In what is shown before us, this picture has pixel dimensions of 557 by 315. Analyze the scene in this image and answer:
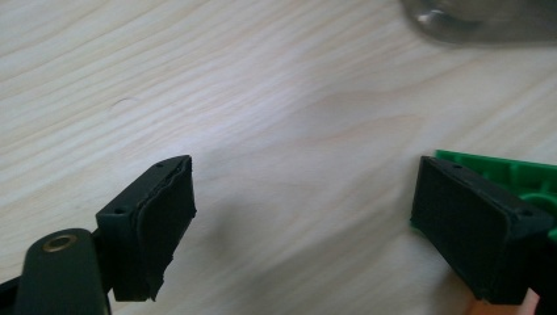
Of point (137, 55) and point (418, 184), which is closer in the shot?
point (418, 184)

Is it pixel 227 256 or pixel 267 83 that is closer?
pixel 227 256

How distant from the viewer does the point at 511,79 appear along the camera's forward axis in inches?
4.90

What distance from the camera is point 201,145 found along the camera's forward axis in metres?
0.123

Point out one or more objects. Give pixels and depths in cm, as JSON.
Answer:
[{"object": "green block", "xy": [519, 177], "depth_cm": 8.0}]

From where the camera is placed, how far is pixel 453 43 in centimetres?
13.1

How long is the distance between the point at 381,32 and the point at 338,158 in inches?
2.62

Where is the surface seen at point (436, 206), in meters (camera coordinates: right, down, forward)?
(0.046, 0.014, 0.083)

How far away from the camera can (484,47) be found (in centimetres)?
12.9

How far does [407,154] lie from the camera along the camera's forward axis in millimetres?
118

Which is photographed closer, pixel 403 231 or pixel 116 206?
pixel 116 206

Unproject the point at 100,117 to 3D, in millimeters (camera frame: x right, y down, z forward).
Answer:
(-82, -18, 130)

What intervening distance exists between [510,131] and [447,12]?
0.063 m

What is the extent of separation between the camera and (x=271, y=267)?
108 mm

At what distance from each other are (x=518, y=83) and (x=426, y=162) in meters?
0.078

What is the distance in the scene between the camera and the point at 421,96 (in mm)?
124

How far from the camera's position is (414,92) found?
0.125 meters
